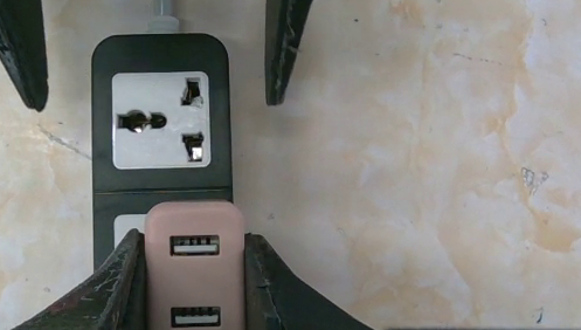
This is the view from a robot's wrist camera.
Looking at this photo, what's the depth of point (x=334, y=132)? Answer in meters. Round it.
0.22
I need to know: is point (x=27, y=148) over 0.4 m from the camera? True or false?
False
From this vantage point, how far off is point (x=83, y=59)? Answer in meters. Round it.
0.20
Given 0.4 m, is point (x=371, y=277) nearer the camera than that? True or false?
True
Could you estimate how far point (x=426, y=268) is from the camera? Answer in meters. Round it.
0.22
Is the separation between point (x=437, y=321) and the camera under 0.1 m? True or false?
False
how far point (x=426, y=268) from point (x=27, y=148)
Answer in meters. Round it.
0.17
For this image, determine the depth of point (x=50, y=110). Answer in meters. Round it.
0.19
